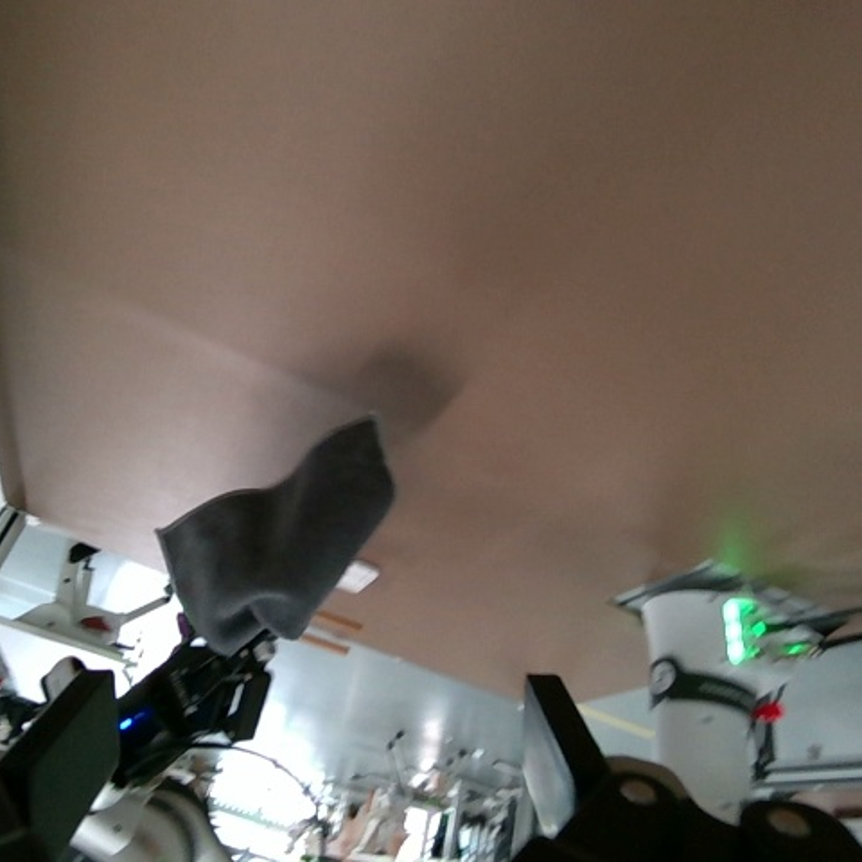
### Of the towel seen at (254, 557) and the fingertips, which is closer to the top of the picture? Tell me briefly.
The towel seen at (254, 557) is nearer the top of the picture than the fingertips.

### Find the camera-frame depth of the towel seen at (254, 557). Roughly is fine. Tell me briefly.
About 60 cm.

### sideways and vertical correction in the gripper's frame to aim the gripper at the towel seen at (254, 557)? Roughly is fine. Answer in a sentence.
The gripper should go 9 cm to the left and 10 cm down.

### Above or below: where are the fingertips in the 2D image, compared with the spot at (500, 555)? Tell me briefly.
The fingertips appear below the spot at (500, 555) in the 2D image.

